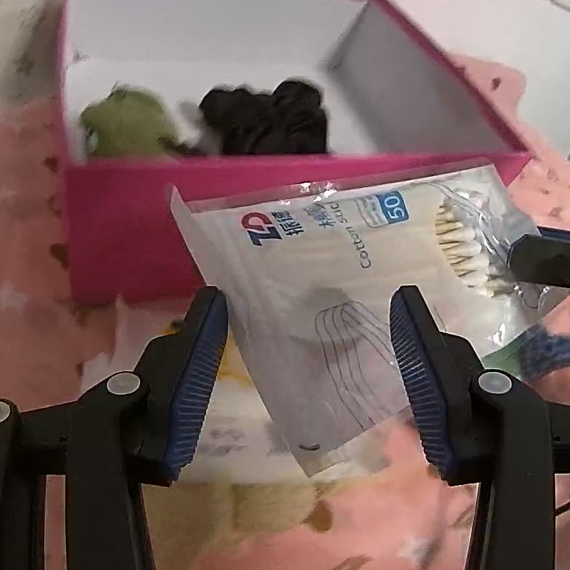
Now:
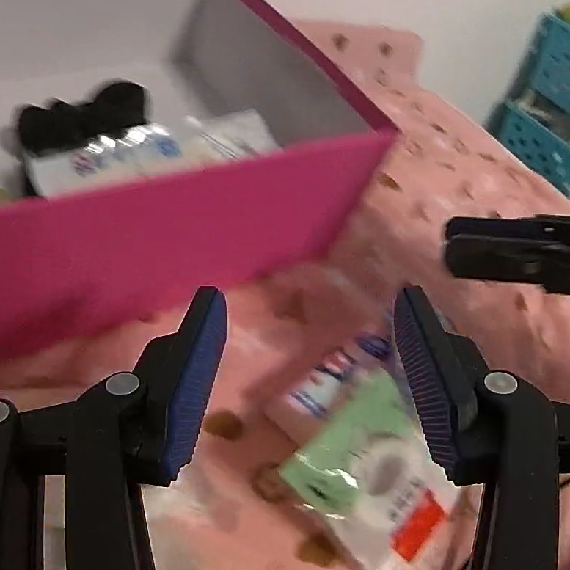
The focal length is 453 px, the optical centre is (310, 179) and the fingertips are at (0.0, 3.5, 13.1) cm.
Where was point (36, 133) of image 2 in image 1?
[231, 111]
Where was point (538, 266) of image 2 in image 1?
out of view
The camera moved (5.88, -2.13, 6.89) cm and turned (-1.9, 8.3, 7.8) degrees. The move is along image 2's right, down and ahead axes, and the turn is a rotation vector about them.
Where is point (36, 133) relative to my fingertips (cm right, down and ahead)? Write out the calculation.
Match in image 1: (231, 111)
Lens distortion: too large to triangulate
Depth by eye ≈ 23.8 cm
Right of the camera ≈ -16.7 cm
Down from the camera ≈ -2.8 cm
From the fingertips = (right, down, depth) - fingertips = (-16.7, -2.8, 23.8) - (0.0, 3.5, 13.1) = (-16.7, -6.3, 10.7) cm
Is that point where the fingertips would close? no
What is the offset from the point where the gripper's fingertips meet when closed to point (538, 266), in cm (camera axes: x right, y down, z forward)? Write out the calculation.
Match in image 1: out of view, so can't triangulate
Depth by eye ≈ 17.2 cm
Right of the camera ≈ 9.7 cm
Down from the camera ≈ 3.7 cm
From the fingertips = (right, down, depth) - fingertips = (9.7, 3.7, 17.2) - (0.0, 3.5, 13.1) = (9.7, 0.2, 4.1) cm
Is that point where the fingertips would close? no
